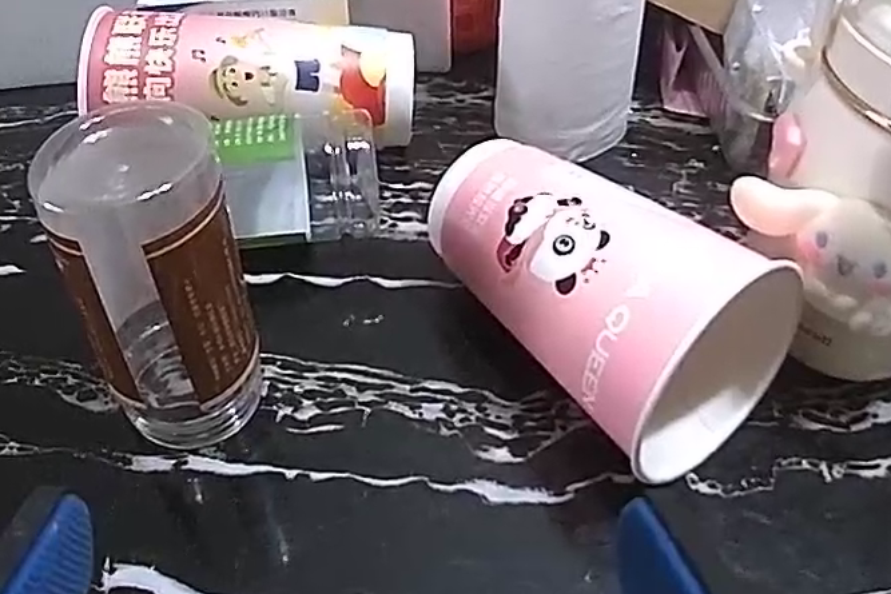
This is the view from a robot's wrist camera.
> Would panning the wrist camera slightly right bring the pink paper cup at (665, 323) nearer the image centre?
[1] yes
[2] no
1
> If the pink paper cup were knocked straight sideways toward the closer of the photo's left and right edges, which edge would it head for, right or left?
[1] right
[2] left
1
